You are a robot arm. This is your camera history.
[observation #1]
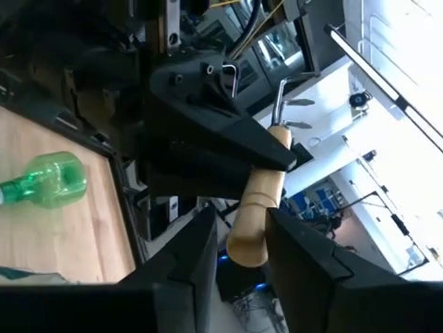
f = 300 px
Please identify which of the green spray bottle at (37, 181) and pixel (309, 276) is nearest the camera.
Checking the green spray bottle at (37, 181) against pixel (309, 276), the one with less depth is pixel (309, 276).

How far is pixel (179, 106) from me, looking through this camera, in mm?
The z-distance from the camera to pixel (179, 106) is 146 millimetres.

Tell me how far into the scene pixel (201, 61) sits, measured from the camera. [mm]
The depth of pixel (201, 61) is 164 millimetres.

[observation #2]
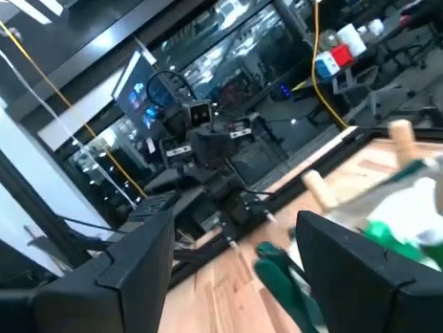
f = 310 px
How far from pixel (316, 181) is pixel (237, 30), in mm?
The estimated distance from pixel (316, 181) to pixel (237, 30) is 4233 millimetres.

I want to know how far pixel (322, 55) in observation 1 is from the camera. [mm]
The range from the camera to pixel (322, 55) in observation 1 is 4656 millimetres.

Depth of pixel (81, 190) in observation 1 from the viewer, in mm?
The camera depth at pixel (81, 190) in observation 1 is 477 millimetres.

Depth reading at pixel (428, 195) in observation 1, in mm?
The distance between the lens and pixel (428, 195) in observation 1 is 4213 millimetres.

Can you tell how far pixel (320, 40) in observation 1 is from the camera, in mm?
The camera is separated from pixel (320, 40) in observation 1 by 4527 millimetres.

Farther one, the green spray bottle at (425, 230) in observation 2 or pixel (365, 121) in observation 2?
Given the green spray bottle at (425, 230) in observation 2 and pixel (365, 121) in observation 2, the farther one from the lens is pixel (365, 121) in observation 2.

